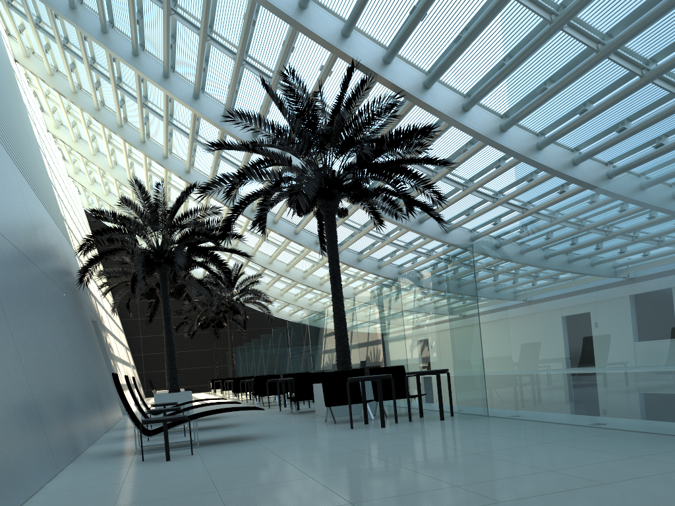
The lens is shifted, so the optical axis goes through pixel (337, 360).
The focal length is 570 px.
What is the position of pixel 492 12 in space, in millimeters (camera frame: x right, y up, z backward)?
(2547, 5696, -9427)

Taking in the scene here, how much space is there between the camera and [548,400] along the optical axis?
7.36 metres

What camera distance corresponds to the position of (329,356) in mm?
16732

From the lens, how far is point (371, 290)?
13.1 metres

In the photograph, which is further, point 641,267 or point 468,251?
point 468,251

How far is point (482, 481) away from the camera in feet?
14.2

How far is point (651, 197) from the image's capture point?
559cm

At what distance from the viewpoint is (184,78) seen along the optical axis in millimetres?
16484

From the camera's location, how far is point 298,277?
97.4ft

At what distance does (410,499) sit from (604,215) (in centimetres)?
410

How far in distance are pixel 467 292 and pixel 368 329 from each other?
194 inches

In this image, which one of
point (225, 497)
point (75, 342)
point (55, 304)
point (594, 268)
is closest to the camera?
point (225, 497)

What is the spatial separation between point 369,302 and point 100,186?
25.6 meters

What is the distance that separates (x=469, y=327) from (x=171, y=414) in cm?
584

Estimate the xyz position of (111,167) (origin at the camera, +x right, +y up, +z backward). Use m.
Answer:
(-10.71, 9.10, -27.19)

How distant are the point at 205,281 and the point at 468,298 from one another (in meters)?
15.8

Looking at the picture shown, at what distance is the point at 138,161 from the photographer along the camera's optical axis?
24.7 meters

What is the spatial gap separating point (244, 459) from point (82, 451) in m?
3.62

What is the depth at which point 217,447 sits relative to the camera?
7.96m

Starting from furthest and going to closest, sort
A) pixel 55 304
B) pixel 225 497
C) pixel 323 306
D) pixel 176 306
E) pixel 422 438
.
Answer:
pixel 176 306, pixel 323 306, pixel 55 304, pixel 422 438, pixel 225 497

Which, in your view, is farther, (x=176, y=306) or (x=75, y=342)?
(x=176, y=306)

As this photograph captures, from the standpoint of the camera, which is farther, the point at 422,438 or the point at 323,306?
the point at 323,306

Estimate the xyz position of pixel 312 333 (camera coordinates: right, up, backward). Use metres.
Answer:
(-0.72, 0.77, -16.81)
